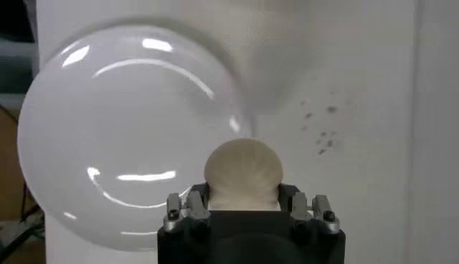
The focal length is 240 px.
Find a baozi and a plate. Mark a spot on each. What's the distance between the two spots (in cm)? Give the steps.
Baozi: at (243, 166), depth ≈ 21.5 cm
Plate: at (107, 136), depth ≈ 34.7 cm
Gap in the image plane ≈ 19.7 cm
Depth gap = 34.7 - 21.5 = 13.2 cm
Straight-line distance = √(gap in the image plane² + depth gap²) = √(19.7² + 13.2²) = 23.7 cm
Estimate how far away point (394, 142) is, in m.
0.409
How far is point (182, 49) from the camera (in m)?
0.333
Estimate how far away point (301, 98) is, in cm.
38.6
